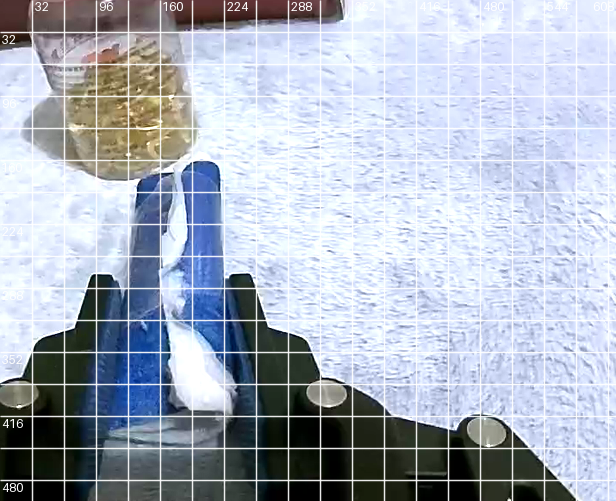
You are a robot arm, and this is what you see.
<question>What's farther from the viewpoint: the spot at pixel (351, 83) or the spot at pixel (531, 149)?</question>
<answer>spot at pixel (351, 83)</answer>
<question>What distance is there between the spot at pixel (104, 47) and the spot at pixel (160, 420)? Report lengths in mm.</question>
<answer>99</answer>
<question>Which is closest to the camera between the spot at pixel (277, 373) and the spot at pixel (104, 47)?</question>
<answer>spot at pixel (277, 373)</answer>
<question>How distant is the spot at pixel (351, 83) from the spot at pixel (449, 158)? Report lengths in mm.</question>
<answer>49</answer>
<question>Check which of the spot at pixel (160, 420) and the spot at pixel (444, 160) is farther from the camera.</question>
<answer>spot at pixel (444, 160)</answer>
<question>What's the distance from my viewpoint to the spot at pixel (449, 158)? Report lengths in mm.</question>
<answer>155</answer>
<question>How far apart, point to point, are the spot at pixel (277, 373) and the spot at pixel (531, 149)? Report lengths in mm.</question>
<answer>114</answer>
